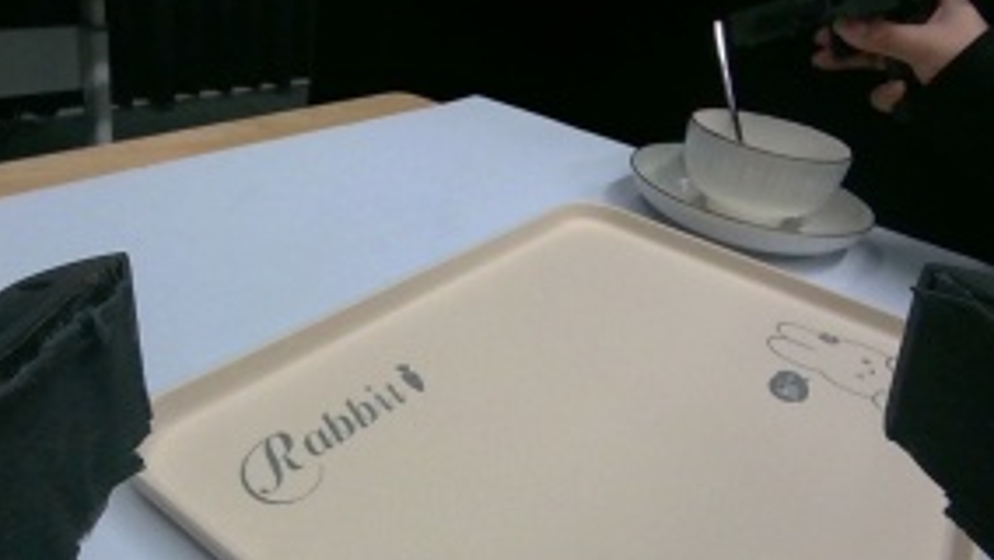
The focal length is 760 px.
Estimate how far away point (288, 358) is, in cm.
33.3
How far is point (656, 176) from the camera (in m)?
0.583
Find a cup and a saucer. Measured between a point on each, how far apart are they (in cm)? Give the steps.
Cup: at (768, 176), depth ≈ 50.7 cm
Saucer: at (817, 232), depth ≈ 51.7 cm
Offset across the image ≈ 5.3 cm
Depth offset = 51.7 - 50.7 = 1.0 cm
Straight-line distance = √(offset across the image² + depth offset²) = √(5.3² + 1.0²) = 5.4 cm
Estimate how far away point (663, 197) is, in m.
0.533
